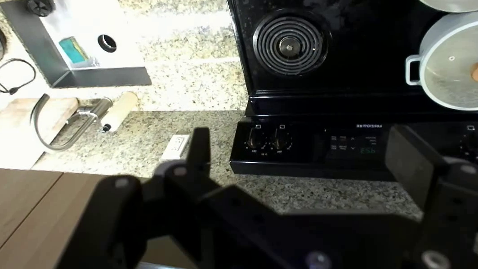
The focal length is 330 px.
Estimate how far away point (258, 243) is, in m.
0.077
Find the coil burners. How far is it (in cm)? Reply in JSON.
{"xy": [289, 45], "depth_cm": 96.8}
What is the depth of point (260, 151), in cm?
92.1
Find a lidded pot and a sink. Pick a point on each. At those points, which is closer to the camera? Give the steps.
Lidded pot: pixel (453, 72), depth: about 83.8 cm
Sink: pixel (102, 78), depth: about 141.3 cm
Comparison: 83.8 < 141.3
Closer: lidded pot
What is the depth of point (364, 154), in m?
0.861
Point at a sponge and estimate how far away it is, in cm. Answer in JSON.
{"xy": [71, 50], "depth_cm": 144.6}
